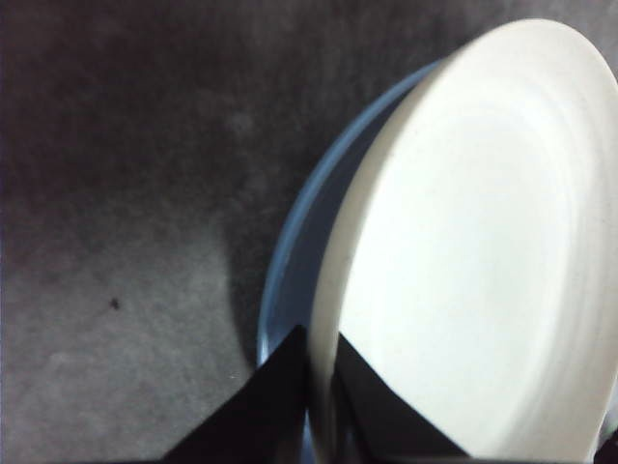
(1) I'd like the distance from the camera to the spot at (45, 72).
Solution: About 11.3 centimetres.
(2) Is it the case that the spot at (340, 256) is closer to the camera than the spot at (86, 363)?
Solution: Yes.
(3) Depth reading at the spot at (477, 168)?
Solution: It's 16.8 centimetres away.
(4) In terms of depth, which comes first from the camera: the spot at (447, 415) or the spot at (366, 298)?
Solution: The spot at (366, 298) sits closer.
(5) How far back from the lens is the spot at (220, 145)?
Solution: Its depth is about 14.2 centimetres.
